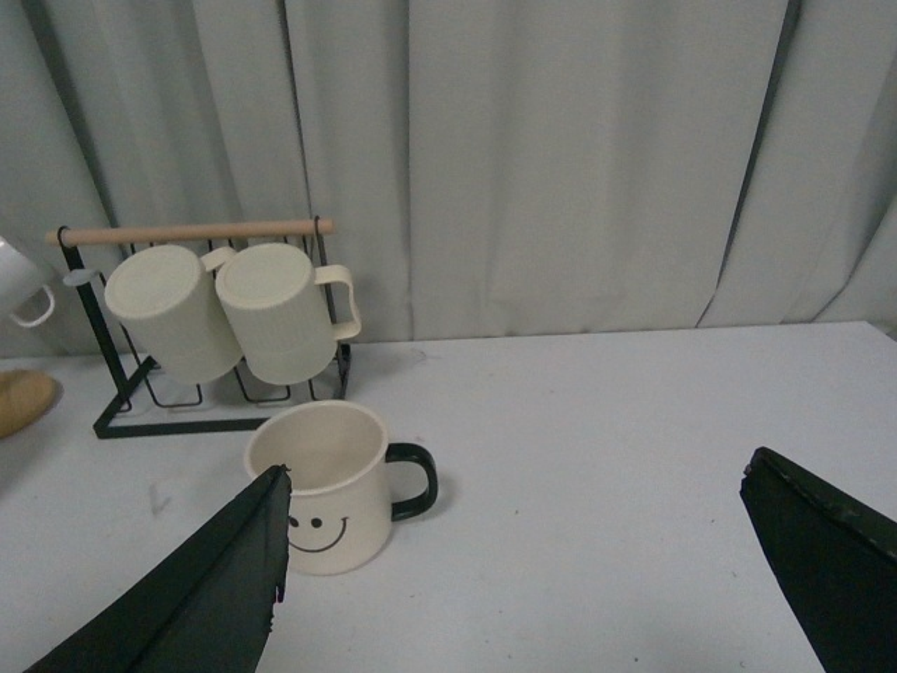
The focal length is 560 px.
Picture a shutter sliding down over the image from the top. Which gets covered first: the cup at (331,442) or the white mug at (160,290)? the white mug
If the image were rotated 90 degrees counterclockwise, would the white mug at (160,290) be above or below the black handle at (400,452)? below
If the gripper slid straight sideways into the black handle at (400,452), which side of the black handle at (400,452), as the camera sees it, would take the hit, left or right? right
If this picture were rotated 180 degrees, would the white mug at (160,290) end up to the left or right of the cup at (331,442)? right
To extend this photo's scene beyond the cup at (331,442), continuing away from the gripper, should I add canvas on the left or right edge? left
